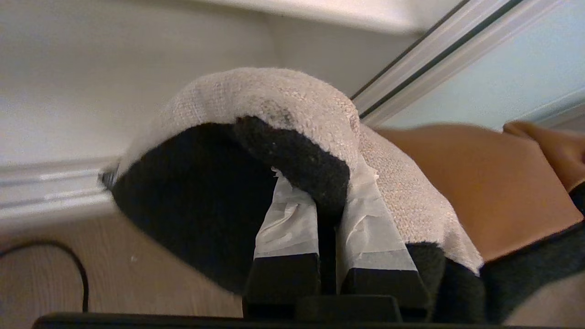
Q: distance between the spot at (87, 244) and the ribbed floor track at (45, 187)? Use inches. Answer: 5.8
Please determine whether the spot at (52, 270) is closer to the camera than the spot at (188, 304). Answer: Yep.
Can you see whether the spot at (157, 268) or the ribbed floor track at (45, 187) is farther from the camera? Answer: spot at (157, 268)
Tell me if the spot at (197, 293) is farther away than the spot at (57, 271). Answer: Yep.
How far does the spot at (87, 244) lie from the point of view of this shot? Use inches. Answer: 25.5
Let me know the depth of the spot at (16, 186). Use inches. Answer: 22.5
